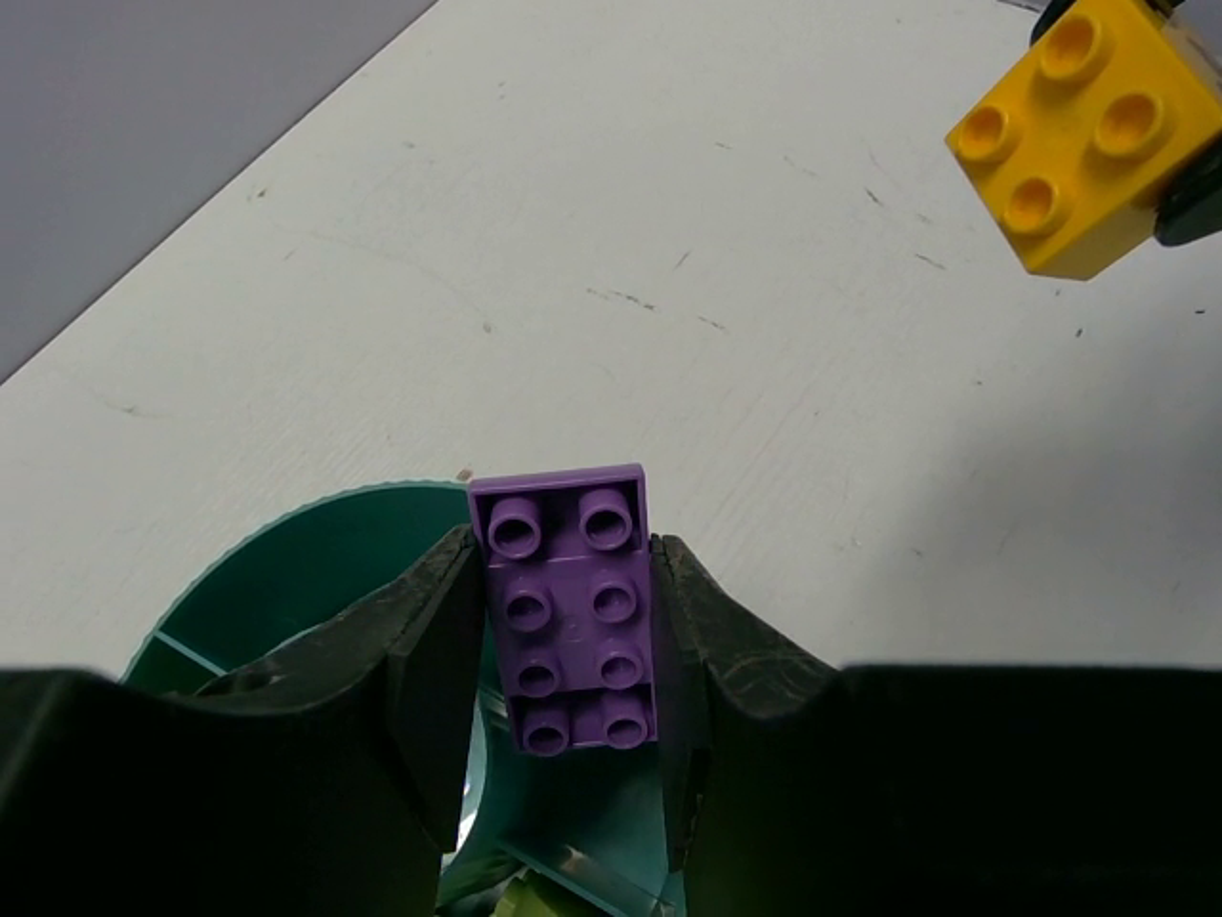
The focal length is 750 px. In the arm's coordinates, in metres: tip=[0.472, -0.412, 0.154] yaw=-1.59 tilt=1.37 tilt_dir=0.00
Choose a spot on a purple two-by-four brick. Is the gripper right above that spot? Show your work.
Purple two-by-four brick: at (562, 535)
Going straight down, the gripper lands at: (570, 549)
Error right in the picture ~ 0.000 m
Error up in the picture ~ -0.002 m
Picture right, in the arm's axes = (cos(yaw), sin(yaw)) = (cos(-1.59), sin(-1.59)) = (-0.019, -1.000)
Picture up, in the arm's axes = (-sin(yaw), cos(yaw)) = (1.000, -0.019)
Move = error right * picture right + error up * picture up = 0.000 * (-0.019, -1.000) + (-0.002) * (1.000, -0.019) = (-0.002, 0.000) m
Goal = tip + move = (0.472, -0.412) + (-0.002, 0.000) = (0.470, -0.412) m
Length of the move = sqrt((-0.002)**2 + 0.000**2) = 0.002 m
Lined up (within 0.02 m)? 0.002 < 0.02, so yes
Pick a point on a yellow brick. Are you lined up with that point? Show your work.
Yellow brick: at (1072, 151)
Going straight down, the gripper lands at: (570, 549)
Error right in the picture ~ 0.084 m
Error up in the picture ~ 0.043 m
Picture right, in the arm's axes = (cos(yaw), sin(yaw)) = (cos(-1.59), sin(-1.59)) = (-0.019, -1.000)
Picture up, in the arm's axes = (-sin(yaw), cos(yaw)) = (1.000, -0.019)
Move = error right * picture right + error up * picture up = 0.084 * (-0.019, -1.000) + 0.043 * (1.000, -0.019) = (0.041, -0.085) m
Goal = tip + move = (0.472, -0.412) + (0.041, -0.085) = (0.513, -0.497) m
Length of the move = sqrt(0.041**2 + (-0.085)**2) = 0.094 m
Lined up (within 0.02 m)? 0.094 >= 0.02, so no
